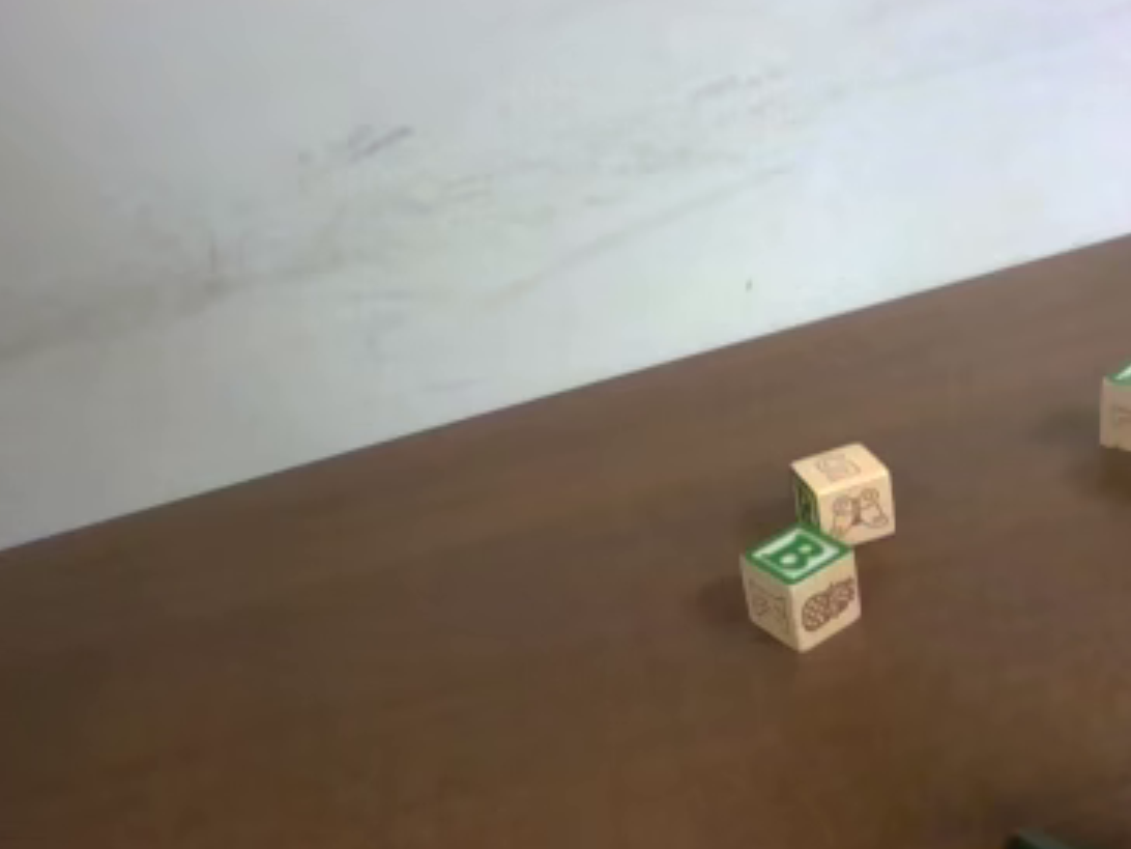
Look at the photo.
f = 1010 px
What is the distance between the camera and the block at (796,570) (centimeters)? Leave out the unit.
35.6
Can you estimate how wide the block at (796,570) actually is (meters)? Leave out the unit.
0.043
